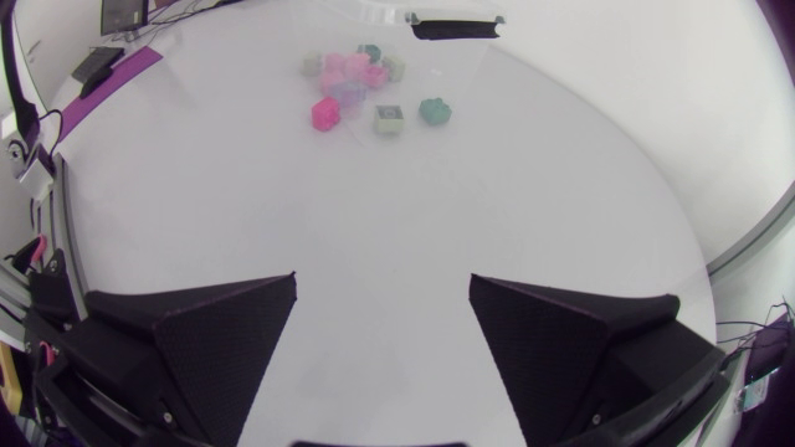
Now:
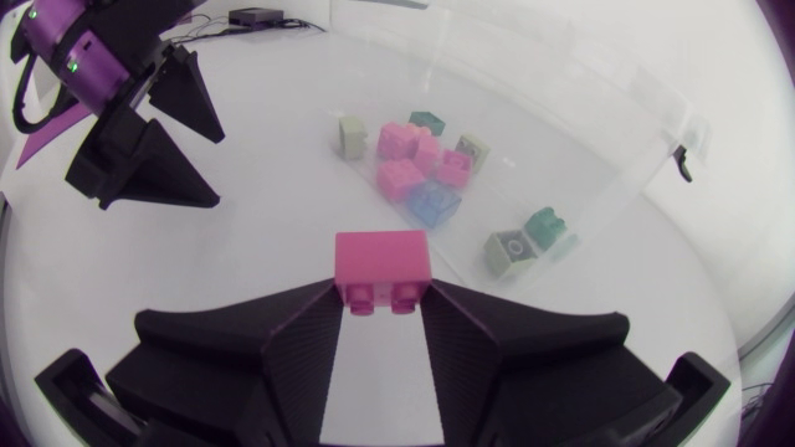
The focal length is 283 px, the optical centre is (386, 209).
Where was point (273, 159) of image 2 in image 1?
[263, 83]
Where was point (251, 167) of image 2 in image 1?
[250, 88]
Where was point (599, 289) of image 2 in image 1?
[490, 146]
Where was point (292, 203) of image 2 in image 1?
[274, 102]
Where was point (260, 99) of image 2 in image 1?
[253, 50]
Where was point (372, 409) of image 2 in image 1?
[305, 187]
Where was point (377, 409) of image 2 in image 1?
[308, 187]
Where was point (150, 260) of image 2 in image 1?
[192, 142]
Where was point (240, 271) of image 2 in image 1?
[244, 136]
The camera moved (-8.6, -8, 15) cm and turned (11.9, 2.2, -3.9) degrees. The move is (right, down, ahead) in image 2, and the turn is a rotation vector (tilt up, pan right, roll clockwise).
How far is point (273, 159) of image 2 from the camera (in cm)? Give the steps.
Match in image 1: (263, 83)
Lens distortion: too large to triangulate
Estimated depth ~ 26.0 cm
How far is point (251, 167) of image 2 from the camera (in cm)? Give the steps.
Match in image 1: (250, 88)
Lens distortion: too large to triangulate
Estimated depth ~ 24.6 cm
